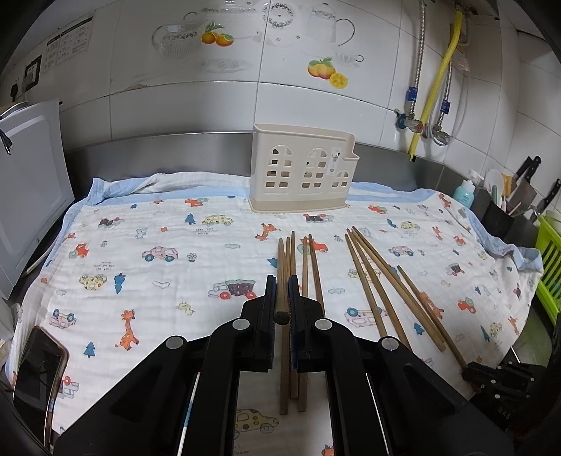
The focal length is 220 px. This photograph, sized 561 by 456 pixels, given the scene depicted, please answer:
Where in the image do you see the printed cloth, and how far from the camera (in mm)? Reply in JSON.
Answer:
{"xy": [147, 225], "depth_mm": 303}

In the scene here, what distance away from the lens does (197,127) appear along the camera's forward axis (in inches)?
15.43

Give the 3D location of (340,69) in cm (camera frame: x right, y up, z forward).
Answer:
(12.7, 35.0, 37.8)

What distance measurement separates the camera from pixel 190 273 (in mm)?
242

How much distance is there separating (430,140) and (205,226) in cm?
68.6

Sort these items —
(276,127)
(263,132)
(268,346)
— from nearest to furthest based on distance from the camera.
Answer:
(268,346)
(263,132)
(276,127)

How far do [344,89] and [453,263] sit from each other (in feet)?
1.441

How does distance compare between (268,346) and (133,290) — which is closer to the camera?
(268,346)

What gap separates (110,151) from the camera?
0.332 meters

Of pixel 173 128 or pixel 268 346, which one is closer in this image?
pixel 268 346

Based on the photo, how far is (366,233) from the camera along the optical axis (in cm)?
36.3

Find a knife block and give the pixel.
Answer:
(501, 218)

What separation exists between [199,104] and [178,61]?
0.110 metres

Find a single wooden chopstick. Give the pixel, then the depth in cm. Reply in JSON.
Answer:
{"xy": [281, 267], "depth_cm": 26.6}

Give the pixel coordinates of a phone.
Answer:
(39, 372)

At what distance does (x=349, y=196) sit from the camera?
0.475 meters

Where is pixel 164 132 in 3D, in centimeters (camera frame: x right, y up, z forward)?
(-24.9, 19.8, 37.5)

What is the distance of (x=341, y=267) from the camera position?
287 millimetres

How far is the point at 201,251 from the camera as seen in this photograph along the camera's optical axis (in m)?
0.276

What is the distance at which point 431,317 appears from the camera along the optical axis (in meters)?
0.220

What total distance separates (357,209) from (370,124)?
0.236 m

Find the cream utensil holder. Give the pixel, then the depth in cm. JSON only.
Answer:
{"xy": [303, 175], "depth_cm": 35.3}
